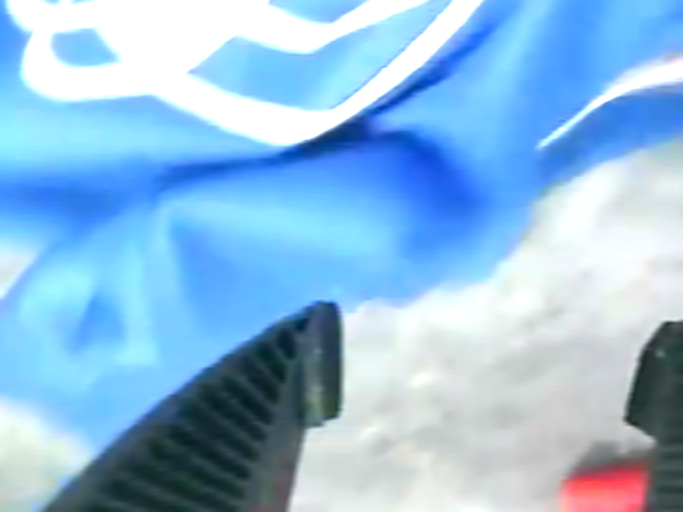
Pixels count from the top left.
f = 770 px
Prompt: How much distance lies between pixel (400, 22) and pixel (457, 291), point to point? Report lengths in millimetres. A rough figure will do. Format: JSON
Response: {"result_mm": 73}

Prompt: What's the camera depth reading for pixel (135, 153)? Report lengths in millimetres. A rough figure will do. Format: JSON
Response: {"result_mm": 190}

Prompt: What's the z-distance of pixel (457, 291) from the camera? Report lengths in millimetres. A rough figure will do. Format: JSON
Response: {"result_mm": 204}

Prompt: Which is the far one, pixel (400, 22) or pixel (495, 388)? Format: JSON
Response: {"result": "pixel (495, 388)"}

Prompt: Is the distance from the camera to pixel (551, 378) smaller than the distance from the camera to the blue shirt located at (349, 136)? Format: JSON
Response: {"result": false}

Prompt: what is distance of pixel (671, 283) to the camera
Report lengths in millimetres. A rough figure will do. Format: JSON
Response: {"result_mm": 196}

